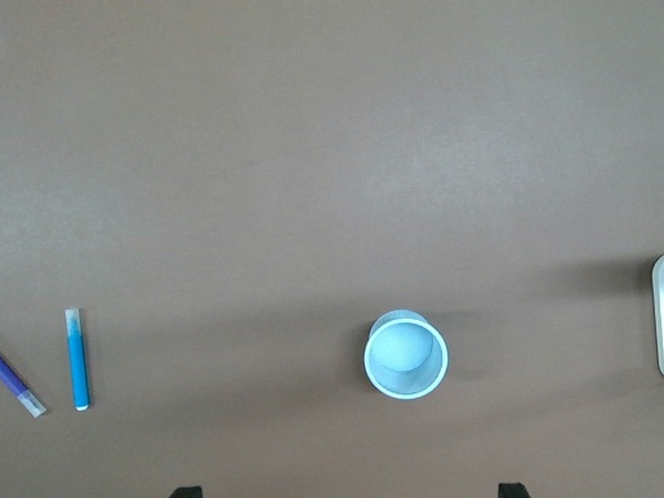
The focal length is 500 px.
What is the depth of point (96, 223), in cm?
60.8
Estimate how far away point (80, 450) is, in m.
0.658
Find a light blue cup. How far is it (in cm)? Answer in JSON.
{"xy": [405, 351], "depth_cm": 61.9}
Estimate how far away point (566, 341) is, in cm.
62.9
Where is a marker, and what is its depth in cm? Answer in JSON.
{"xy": [74, 315], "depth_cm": 62.4}
